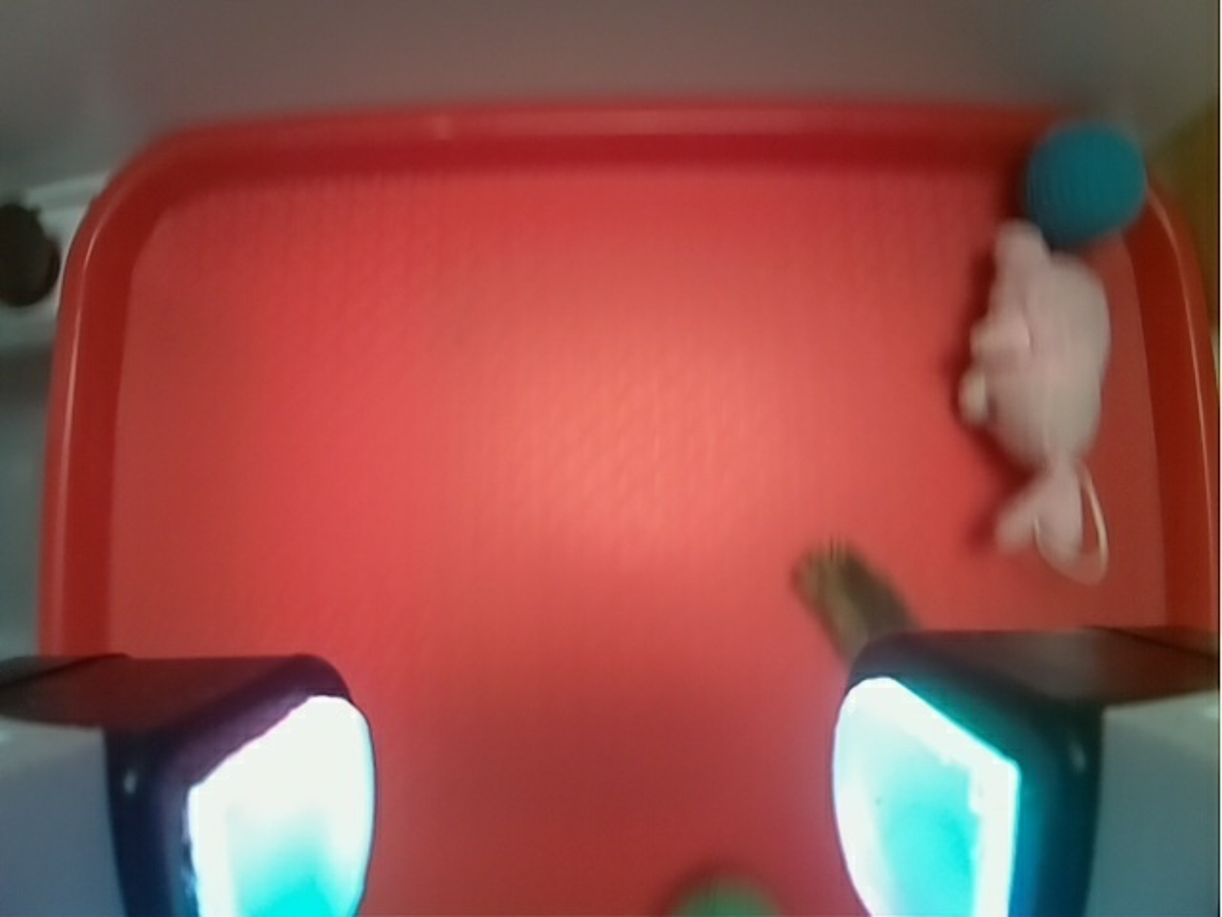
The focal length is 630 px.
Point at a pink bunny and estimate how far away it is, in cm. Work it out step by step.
Pixel: (1043, 375)
Opposite edges: (958, 393), (1101, 402)
Apparent size = sqrt((1101 - 958)**2 + (402 - 393)**2) = 143 px
Real size ~ 4.2 cm
Depth = focal length * real size / apparent size = 630 * 4.2 / 143 = 18.5 cm
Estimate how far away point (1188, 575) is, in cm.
19.8
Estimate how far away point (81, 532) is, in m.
0.211
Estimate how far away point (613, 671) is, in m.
0.208
